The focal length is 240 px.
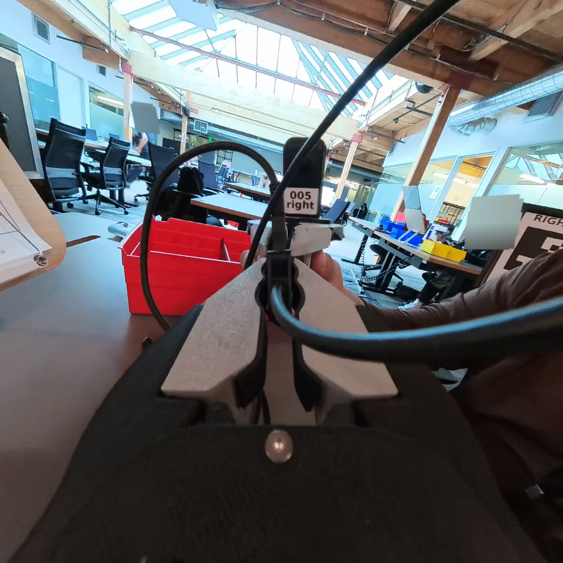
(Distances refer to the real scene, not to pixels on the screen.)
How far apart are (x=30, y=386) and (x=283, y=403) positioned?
0.24 meters

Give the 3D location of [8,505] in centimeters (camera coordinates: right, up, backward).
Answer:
(-16.8, -13.9, -14.6)

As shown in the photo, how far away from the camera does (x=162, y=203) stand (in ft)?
6.50

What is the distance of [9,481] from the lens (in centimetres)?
15.6

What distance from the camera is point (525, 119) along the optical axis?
3599 mm

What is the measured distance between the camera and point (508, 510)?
0.04 metres

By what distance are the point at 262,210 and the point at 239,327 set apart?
2045 mm

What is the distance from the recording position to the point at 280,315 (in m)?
0.09

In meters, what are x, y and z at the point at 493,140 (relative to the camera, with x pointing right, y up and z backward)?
(3.714, 2.474, -4.130)

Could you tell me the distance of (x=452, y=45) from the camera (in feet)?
10.93

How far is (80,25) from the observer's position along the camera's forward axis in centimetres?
461.6

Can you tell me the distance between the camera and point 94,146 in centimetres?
297.7

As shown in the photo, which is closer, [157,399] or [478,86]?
[157,399]

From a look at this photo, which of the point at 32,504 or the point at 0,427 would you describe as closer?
the point at 32,504

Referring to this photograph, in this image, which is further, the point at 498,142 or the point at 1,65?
the point at 498,142

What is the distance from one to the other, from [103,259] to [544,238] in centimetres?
122.5

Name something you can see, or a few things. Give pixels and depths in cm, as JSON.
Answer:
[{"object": "red bin", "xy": [182, 274], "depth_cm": 32.2}, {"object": "table", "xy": [61, 335], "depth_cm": 27.4}, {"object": "black USB plug", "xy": [278, 236], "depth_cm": 11.9}]

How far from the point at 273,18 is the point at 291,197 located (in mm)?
4560
